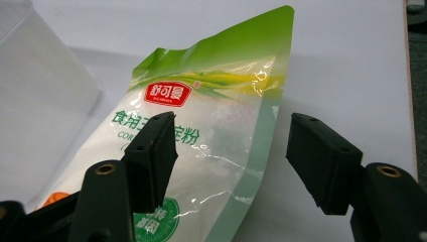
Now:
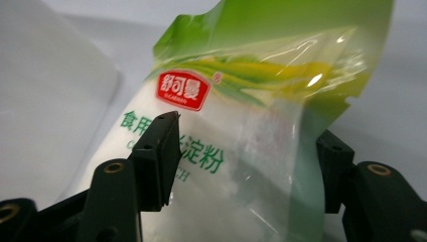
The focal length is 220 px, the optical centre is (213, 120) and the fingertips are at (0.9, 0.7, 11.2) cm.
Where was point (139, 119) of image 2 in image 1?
[129, 116]
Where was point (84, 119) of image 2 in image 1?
[67, 125]
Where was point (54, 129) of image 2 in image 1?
[42, 130]
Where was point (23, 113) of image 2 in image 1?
[19, 112]
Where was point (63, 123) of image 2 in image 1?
[50, 125]
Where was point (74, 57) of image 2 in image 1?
[67, 73]
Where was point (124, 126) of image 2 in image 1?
[115, 121]
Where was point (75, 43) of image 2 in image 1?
[70, 62]
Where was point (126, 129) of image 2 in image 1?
[117, 123]
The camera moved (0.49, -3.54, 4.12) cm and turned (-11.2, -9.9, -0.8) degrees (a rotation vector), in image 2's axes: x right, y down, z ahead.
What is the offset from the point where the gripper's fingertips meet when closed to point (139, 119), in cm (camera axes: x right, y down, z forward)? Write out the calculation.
Same point in image 1: (129, 116)
Lens distortion: small
Without the rotation = (129, 116) rotated by (11.2, 9.9, 0.8) degrees = (169, 73)
Parallax in y = 73 − 119 = -46 px
Pixels from centre = 73 − 120 = -47 px
Depth = (focal length × move down − pixels from centre × move ahead) ÷ parallax = (220 × (-3.54) − (-47) × 4.12) ÷ (-46) = (-778.8 − (-193.64)) ÷ (-46) = -585.16 ÷ (-46) = 12.7 cm
Right of the camera = (x − centre x) × depth ÷ focal length = (139 − 213) × 12.7 ÷ 220 = -4.3 cm
Down from the camera = (y − centre y) × depth ÷ focal length = (119 − 120) × 12.7 ÷ 220 = -0.1 cm
From the fingertips = (right, down, depth) − fingertips = (-4.3, -0.1, 12.7) − (0.9, 0.7, 11.2) = (-5.2, -0.8, 1.5) cm
If I closed now, would that point be between the fingertips? no
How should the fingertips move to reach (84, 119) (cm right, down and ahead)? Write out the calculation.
Same point in image 1: (67, 125)
Lens distortion: small
Without the rotation = (67, 125) rotated by (11.2, 9.9, 0.8) degrees = (115, 81)
Parallax in y = 81 − 119 = -38 px
Pixels from centre = 81 − 120 = -39 px
Depth = (focal length × move down − pixels from centre × move ahead) ÷ parallax = (220 × (-3.54) − (-39) × 4.12) ÷ (-38) = (-778.8 − (-160.68)) ÷ (-38) = -618.12 ÷ (-38) = 16.3 cm
Right of the camera = (x − centre x) × depth ÷ focal length = (84 − 213) × 16.3 ÷ 220 = -9.6 cm
Down from the camera = (y − centre y) × depth ÷ focal length = (119 − 120) × 16.3 ÷ 220 = -0.1 cm
From the fingertips = (right, down, depth) − fingertips = (-9.6, -0.1, 16.3) − (0.9, 0.7, 11.2) = (-10.5, -0.8, 5.1) cm
If I closed now, would that point be between the fingertips? no
